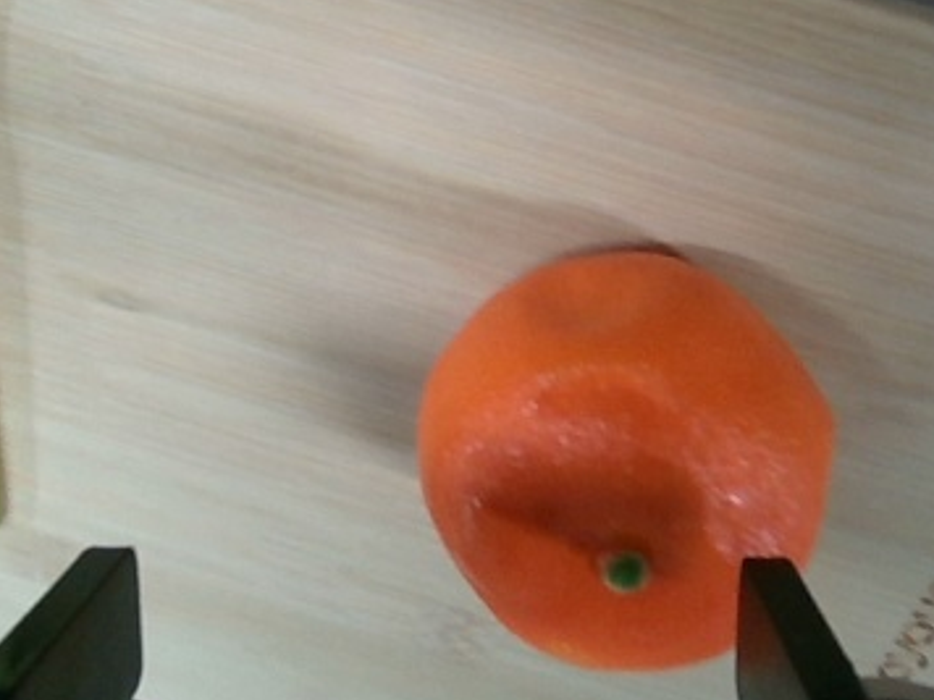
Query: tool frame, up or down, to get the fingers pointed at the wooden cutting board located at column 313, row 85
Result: Go up.
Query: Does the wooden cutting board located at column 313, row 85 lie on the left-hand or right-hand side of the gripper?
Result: Going by the photo, left.
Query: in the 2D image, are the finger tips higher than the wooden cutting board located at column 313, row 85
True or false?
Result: False.
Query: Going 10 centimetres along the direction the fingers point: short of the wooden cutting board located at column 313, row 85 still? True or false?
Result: False.
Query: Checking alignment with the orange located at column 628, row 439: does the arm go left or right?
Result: I'd say right.
